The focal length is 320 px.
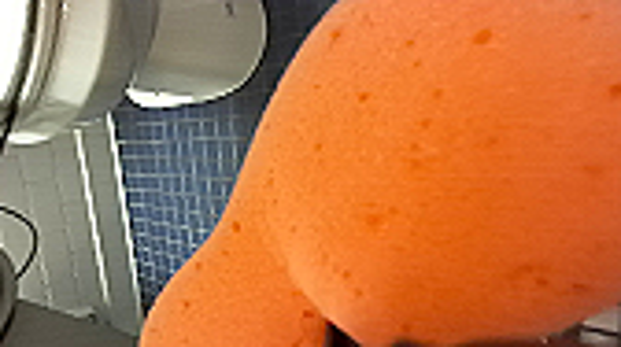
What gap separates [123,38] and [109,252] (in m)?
0.916

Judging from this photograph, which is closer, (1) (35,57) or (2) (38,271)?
(1) (35,57)

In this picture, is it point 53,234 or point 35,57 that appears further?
point 53,234

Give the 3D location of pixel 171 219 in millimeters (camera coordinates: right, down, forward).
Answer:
(-410, 137, 1019)

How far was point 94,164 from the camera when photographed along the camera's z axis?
3.471 ft

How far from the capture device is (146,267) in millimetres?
1158

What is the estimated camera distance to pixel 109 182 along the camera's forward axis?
110.1 centimetres

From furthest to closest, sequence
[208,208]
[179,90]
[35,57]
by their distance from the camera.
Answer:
1. [208,208]
2. [179,90]
3. [35,57]

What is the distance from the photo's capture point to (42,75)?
1.270 ft

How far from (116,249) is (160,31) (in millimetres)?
860

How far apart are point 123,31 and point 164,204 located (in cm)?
69.6

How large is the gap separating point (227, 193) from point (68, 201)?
21.35 inches

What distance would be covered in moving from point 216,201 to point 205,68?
0.373 meters

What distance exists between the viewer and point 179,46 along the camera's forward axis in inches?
23.53

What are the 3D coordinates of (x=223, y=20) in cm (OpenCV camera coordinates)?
(-15.4, -30.9, 63.5)

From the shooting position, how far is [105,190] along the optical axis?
108.9cm

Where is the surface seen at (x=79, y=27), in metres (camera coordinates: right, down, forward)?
(-0.263, -0.176, 0.379)

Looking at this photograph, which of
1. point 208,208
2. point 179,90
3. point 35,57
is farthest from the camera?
point 208,208

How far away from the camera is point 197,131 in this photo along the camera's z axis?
2.888 feet

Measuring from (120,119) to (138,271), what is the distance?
555mm

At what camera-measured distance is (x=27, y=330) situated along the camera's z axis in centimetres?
27.1

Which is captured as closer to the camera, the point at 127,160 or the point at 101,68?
the point at 101,68

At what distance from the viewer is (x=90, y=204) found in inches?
41.19
